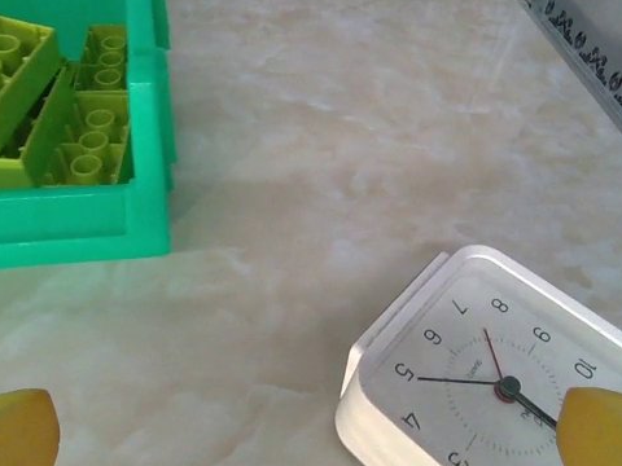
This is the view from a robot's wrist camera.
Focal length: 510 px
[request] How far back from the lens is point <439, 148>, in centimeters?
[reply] 28.7
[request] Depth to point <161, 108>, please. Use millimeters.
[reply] 192
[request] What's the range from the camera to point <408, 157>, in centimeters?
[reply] 28.1
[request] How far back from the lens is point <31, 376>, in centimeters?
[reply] 19.1
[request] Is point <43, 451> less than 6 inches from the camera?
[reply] Yes
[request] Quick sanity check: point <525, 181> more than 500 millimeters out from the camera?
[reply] No
